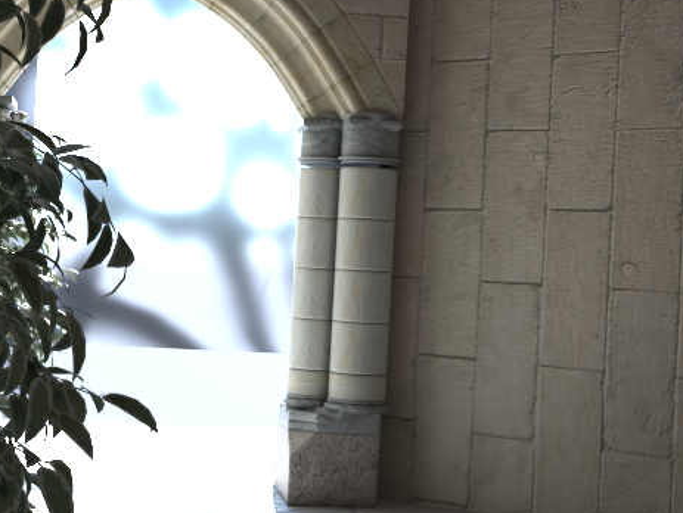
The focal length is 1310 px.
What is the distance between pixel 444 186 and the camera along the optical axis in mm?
5989

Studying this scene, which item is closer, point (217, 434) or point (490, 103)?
point (490, 103)

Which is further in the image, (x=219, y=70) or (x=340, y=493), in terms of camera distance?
(x=219, y=70)

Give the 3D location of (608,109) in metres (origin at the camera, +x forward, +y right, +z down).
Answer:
(5.54, 1.13, -0.62)

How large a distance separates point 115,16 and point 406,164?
2338 millimetres

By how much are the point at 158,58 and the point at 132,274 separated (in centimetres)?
126

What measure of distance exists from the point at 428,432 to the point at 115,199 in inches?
101

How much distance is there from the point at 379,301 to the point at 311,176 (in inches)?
26.0

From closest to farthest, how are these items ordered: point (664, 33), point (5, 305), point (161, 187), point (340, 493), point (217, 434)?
point (5, 305), point (664, 33), point (340, 493), point (161, 187), point (217, 434)

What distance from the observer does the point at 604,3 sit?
5573mm

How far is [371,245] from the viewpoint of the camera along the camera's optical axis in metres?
5.82

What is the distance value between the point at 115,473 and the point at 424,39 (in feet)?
8.46

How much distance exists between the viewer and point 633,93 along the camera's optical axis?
18.0ft

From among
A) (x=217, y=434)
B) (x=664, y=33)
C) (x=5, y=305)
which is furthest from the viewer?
(x=217, y=434)

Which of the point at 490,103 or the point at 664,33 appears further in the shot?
the point at 490,103

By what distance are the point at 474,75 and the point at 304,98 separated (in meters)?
0.78

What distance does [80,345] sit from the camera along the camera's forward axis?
153 centimetres

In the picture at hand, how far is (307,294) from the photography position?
596 cm

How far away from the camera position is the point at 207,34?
25.0 ft

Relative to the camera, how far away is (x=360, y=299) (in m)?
5.81

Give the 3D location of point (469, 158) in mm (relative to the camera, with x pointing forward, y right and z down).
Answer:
(5920, 581, -444)

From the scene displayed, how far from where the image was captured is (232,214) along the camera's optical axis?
7626 mm

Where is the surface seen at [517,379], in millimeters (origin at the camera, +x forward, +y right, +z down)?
(5724, 770, 541)
